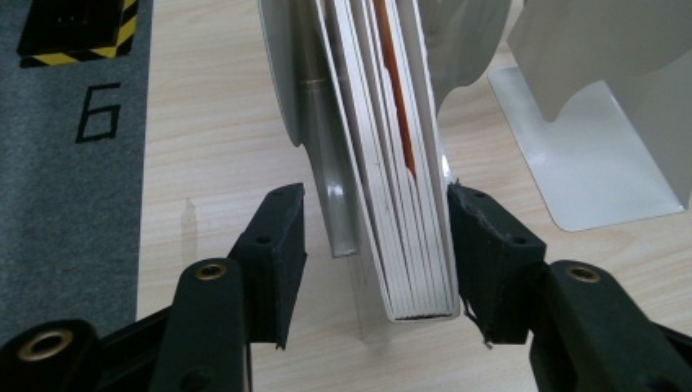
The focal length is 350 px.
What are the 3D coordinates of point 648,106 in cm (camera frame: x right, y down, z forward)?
(20.5, -5.9, 23.6)

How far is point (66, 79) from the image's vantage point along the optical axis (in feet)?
3.71

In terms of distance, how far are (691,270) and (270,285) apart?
259 millimetres

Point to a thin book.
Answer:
(408, 245)

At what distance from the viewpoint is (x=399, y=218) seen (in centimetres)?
10.6

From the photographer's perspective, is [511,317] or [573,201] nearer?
[511,317]

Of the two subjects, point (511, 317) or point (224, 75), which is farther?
point (224, 75)

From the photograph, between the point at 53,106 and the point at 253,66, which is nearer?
the point at 253,66

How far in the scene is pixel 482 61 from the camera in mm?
140

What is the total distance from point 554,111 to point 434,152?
16.4 cm

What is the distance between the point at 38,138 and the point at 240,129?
1144 mm

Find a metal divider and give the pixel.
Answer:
[332,196]

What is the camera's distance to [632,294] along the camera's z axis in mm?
202

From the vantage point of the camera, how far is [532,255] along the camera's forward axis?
7.4 cm

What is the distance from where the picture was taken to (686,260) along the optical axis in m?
0.21

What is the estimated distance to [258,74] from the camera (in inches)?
10.89

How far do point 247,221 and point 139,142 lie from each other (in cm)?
97.6

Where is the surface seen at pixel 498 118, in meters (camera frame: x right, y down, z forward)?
(0.112, -0.056, 0.256)

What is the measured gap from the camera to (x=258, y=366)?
0.19 meters
